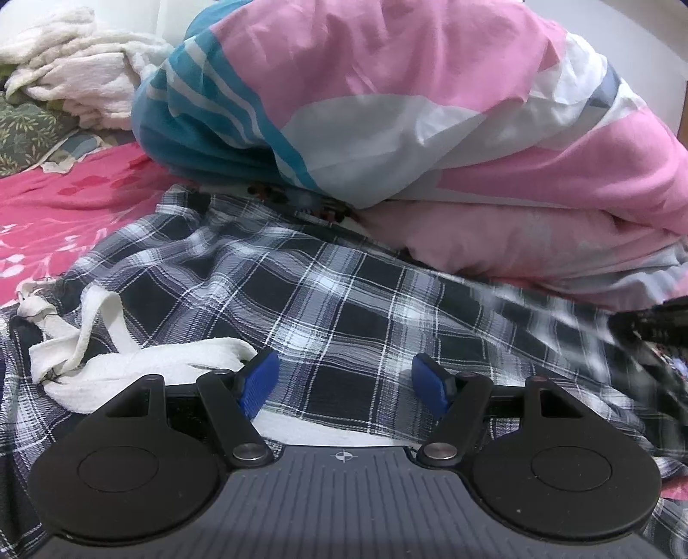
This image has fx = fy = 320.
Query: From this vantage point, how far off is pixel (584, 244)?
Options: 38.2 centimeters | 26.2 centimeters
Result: 26.2 centimeters
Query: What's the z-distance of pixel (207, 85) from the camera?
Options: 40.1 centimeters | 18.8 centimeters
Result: 18.8 centimeters
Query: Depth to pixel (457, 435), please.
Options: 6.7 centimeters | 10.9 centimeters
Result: 6.7 centimeters
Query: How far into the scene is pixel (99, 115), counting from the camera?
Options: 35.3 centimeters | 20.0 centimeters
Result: 35.3 centimeters
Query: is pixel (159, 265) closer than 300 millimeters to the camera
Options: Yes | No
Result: Yes
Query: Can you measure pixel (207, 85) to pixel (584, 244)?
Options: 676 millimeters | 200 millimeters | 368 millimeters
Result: 368 millimeters
